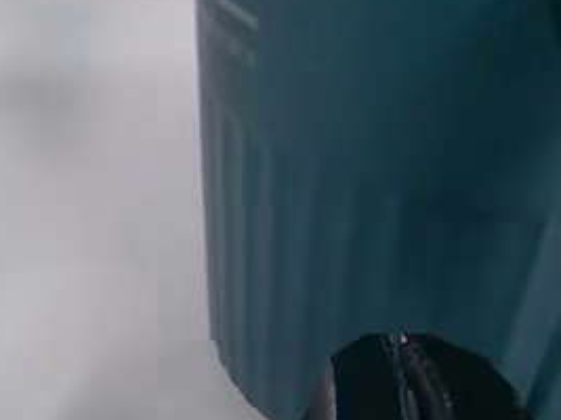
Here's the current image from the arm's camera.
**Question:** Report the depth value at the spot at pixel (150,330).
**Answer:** 15.4cm

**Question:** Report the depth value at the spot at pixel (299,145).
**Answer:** 10.4cm

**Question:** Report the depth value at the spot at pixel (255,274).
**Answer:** 11.5cm

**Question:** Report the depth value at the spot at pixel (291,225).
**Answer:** 10.7cm

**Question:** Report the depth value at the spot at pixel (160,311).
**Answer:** 15.8cm

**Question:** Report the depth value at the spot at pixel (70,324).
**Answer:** 15.5cm

